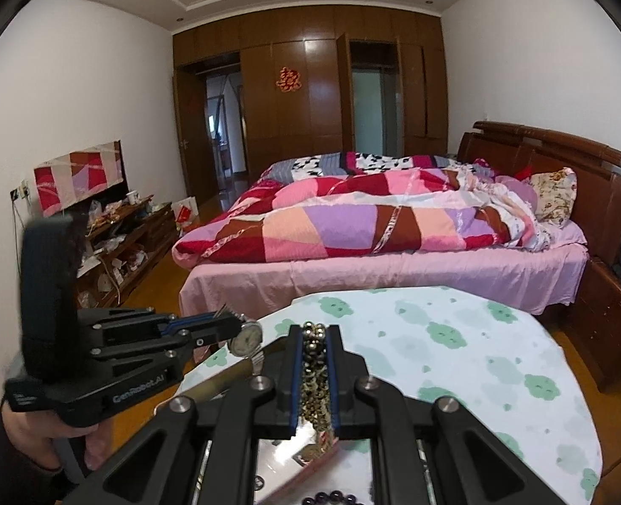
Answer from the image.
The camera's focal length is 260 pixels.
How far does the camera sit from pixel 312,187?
approx. 111.6 centimeters
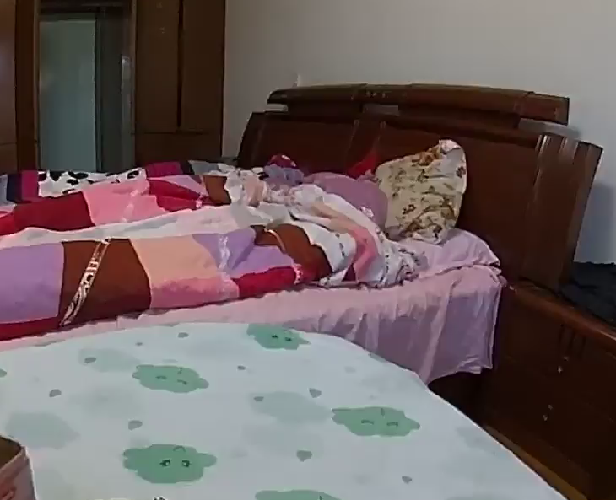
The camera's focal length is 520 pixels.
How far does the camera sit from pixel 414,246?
approx. 151.7 centimeters
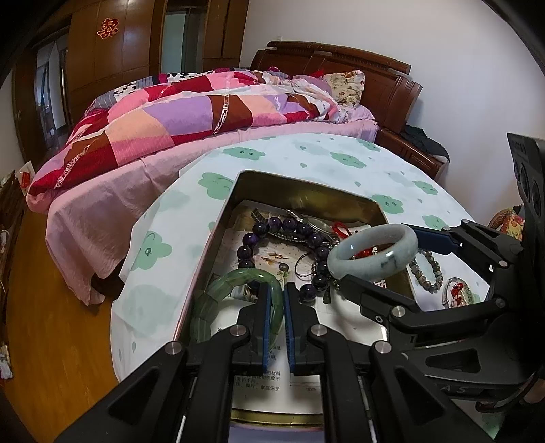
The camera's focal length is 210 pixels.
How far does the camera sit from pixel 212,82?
approx. 82.1 centimeters
